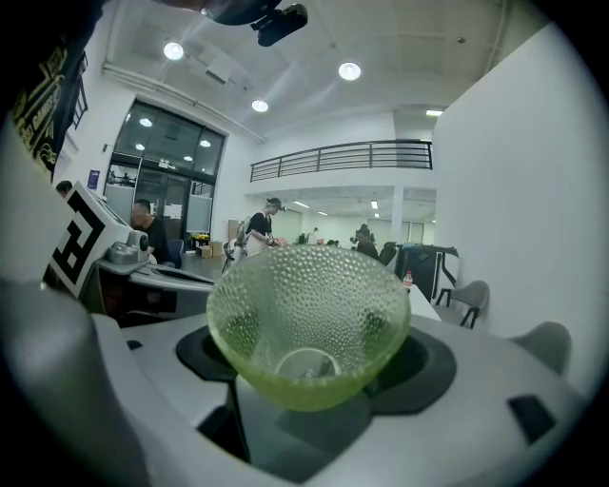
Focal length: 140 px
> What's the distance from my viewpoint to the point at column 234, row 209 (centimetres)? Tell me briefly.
546 centimetres or so.
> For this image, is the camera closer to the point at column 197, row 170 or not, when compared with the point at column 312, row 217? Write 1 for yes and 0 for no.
1
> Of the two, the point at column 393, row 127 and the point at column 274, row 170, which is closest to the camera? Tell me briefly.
The point at column 393, row 127 is nearer.
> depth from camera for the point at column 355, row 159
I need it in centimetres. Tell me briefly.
Close to 352 centimetres.
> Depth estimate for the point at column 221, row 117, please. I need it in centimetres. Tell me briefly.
393 centimetres.
